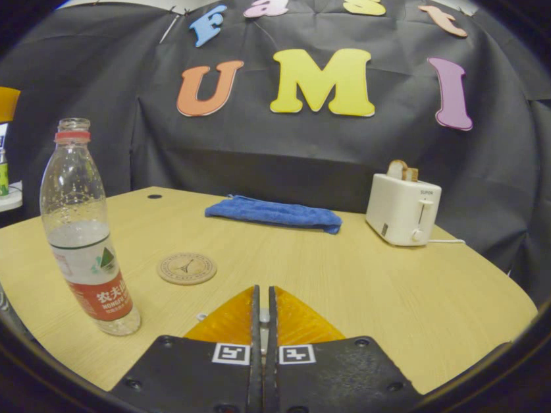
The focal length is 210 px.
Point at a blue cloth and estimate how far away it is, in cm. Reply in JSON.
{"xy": [272, 213], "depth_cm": 53.8}
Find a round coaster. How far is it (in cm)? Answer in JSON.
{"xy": [186, 269], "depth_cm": 27.6}
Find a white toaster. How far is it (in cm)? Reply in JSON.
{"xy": [402, 209], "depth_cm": 38.3}
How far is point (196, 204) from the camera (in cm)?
65.6
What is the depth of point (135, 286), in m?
0.214
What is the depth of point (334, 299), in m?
0.235
